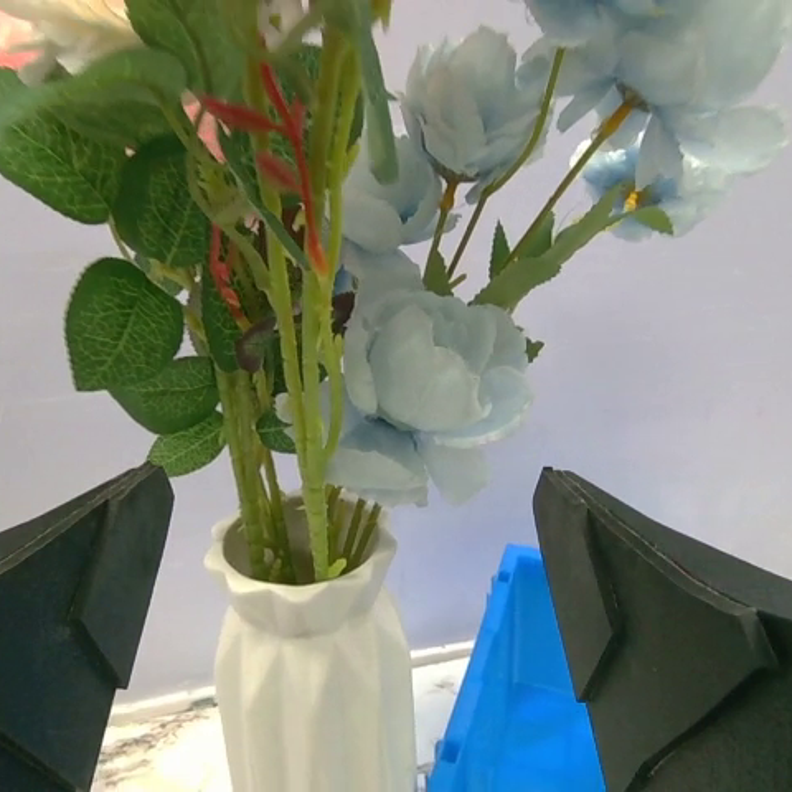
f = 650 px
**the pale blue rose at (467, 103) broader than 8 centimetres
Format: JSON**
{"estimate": false}

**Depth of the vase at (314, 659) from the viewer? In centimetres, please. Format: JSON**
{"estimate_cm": 22.0}

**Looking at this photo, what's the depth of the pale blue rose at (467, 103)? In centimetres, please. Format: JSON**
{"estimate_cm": 17.9}

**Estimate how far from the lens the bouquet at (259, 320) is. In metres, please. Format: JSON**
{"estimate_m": 0.178}

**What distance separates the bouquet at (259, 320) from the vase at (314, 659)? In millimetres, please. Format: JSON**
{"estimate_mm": 118}

